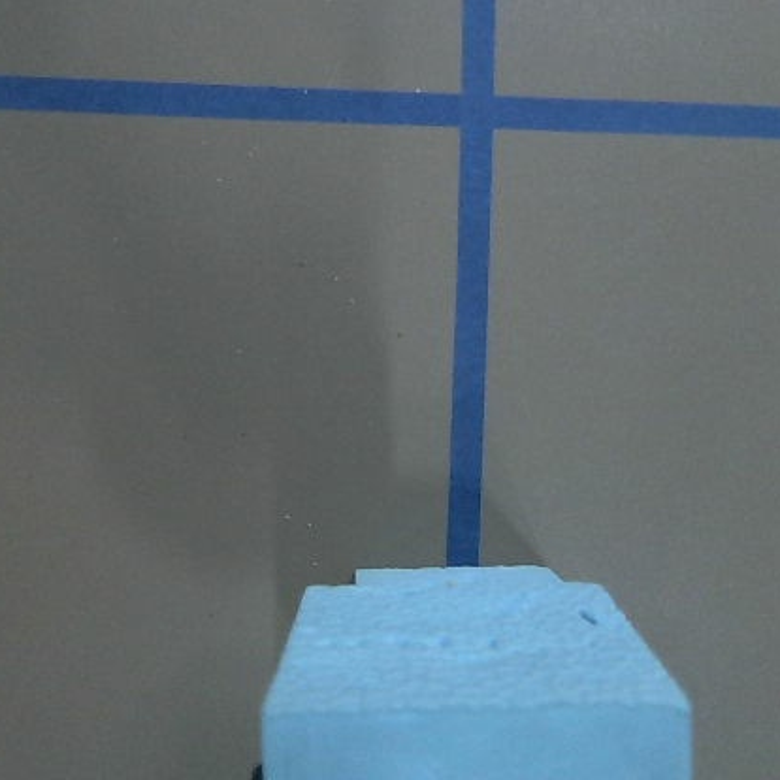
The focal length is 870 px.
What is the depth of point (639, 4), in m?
0.267
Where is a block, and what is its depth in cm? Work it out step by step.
Location: (462, 671)
Edges: (277, 673), (667, 673)
Span in the image = 667 − 277 = 390 px
Real span ≈ 6.1 cm
Distance = focal length × real span / span in the image = 870 × 6.1 / 390 = 13.6 cm
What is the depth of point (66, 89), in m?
0.259
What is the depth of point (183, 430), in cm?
26.2
